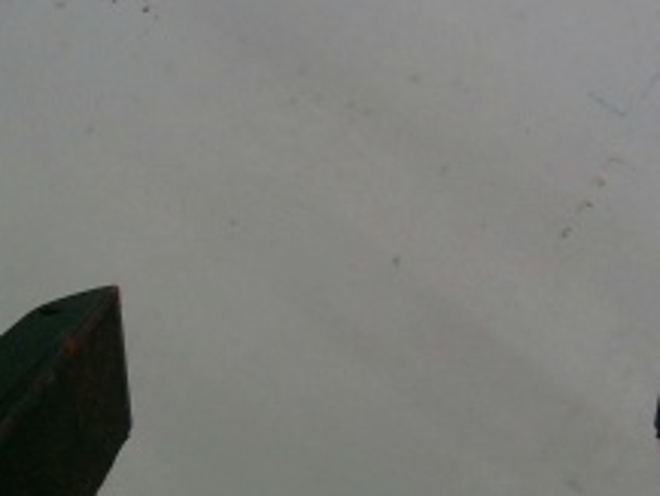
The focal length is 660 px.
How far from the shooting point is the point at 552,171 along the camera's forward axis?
220mm

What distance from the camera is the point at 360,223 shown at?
0.223m

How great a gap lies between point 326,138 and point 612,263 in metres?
0.103

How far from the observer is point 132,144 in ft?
0.774

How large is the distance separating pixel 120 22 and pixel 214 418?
5.78 inches

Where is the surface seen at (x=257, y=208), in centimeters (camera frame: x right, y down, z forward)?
(-2.5, -1.3, 22.7)

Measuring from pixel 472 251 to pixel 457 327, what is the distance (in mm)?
26

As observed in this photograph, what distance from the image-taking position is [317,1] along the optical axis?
0.239 meters

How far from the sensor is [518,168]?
0.221 meters

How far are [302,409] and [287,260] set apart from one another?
5.0 cm

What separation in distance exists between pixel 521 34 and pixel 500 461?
0.467 ft

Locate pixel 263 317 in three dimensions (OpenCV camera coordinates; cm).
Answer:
(-2.2, 2.4, 22.1)

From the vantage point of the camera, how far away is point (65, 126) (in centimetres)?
24.0

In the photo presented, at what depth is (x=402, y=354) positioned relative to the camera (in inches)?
8.45

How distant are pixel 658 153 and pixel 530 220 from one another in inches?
1.84

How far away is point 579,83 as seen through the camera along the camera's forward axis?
224 millimetres

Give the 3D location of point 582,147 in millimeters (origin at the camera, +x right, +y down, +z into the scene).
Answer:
(83, -33, 220)

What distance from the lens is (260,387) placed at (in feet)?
0.713
